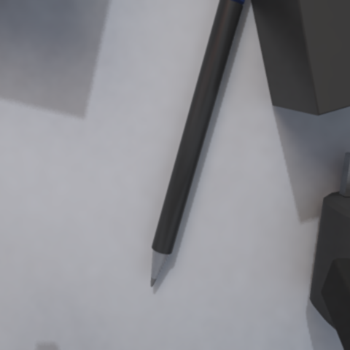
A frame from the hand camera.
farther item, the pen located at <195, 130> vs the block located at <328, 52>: The pen
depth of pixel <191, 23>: 142 millimeters
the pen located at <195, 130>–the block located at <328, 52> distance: 50 millimeters
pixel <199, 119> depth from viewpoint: 142 millimeters
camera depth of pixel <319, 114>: 116 millimeters
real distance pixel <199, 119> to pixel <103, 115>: 34 millimeters
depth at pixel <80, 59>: 141 millimeters
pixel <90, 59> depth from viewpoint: 141 millimeters
